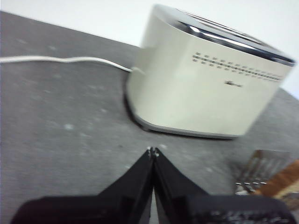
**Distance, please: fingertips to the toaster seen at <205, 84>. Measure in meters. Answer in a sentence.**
Right now, the toaster seen at <205, 84> is 0.199 metres from the gripper tips.

